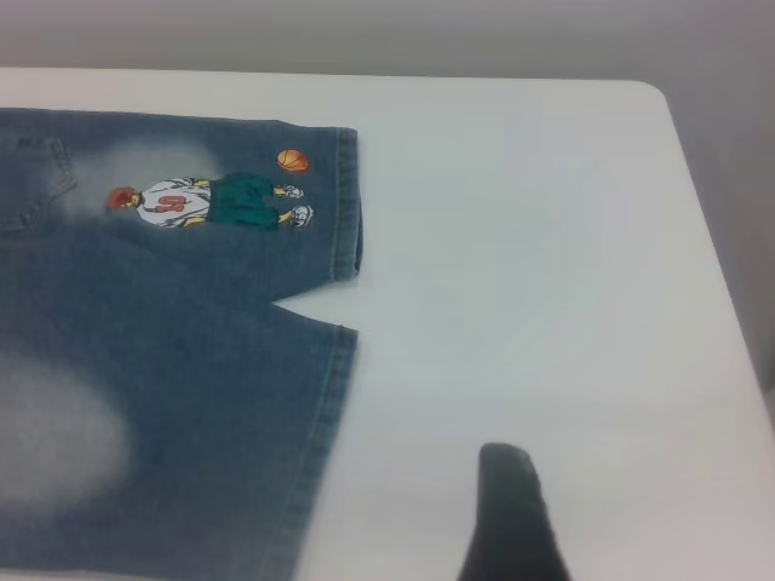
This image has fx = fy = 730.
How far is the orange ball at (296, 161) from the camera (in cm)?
63.6
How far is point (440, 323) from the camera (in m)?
0.549
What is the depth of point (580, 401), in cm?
50.9
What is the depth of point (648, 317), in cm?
55.5
